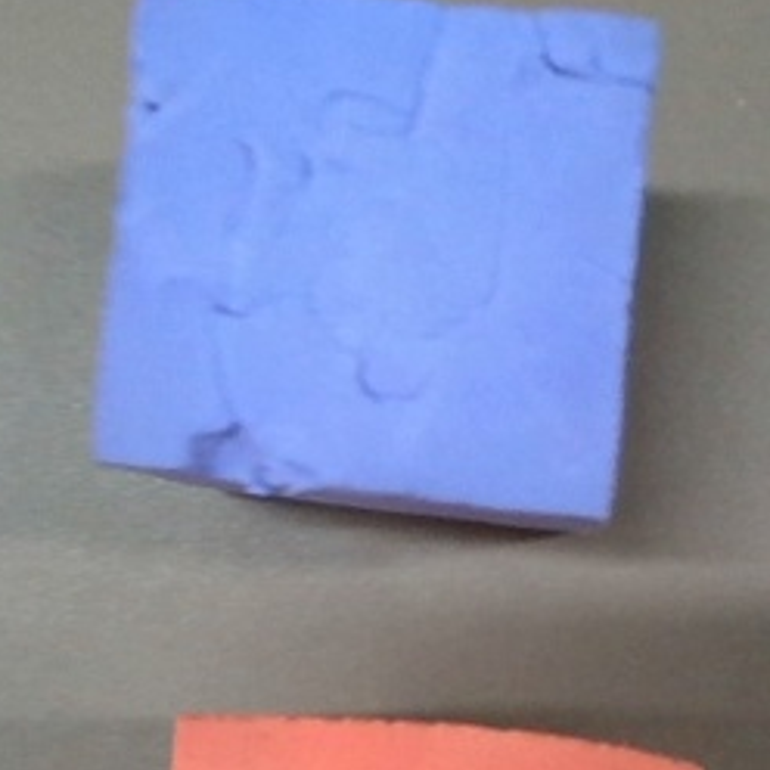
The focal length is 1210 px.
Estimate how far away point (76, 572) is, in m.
0.200
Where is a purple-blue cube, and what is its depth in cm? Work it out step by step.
Position in the image: (383, 187)
Edge pixels: (117, 225), (630, 276)
Span in the image = sqrt((630 - 117)^2 + (276 - 225)^2) = 516 px
True span ≈ 6.0 cm
Distance = focal length * true span / span in the image = 1210 * 6.0 / 516 = 14.1 cm
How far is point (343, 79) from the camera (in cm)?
13.9
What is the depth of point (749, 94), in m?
0.197
